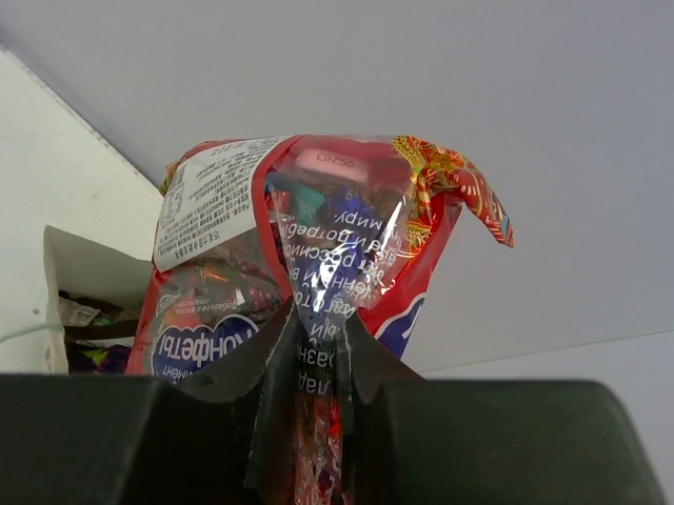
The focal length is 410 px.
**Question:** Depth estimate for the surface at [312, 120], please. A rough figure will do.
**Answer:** Roughly 17 inches.

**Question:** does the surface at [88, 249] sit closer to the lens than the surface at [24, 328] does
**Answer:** Yes.

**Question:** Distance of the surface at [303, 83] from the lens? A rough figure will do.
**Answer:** Roughly 16 inches.

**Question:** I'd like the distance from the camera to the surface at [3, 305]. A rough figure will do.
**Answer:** Roughly 17 inches.

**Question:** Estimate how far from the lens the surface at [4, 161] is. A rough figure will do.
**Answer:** Roughly 19 inches.

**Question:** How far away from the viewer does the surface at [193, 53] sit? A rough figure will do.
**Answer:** Roughly 17 inches.

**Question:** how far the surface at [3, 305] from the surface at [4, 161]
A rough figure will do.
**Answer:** Roughly 7 inches.

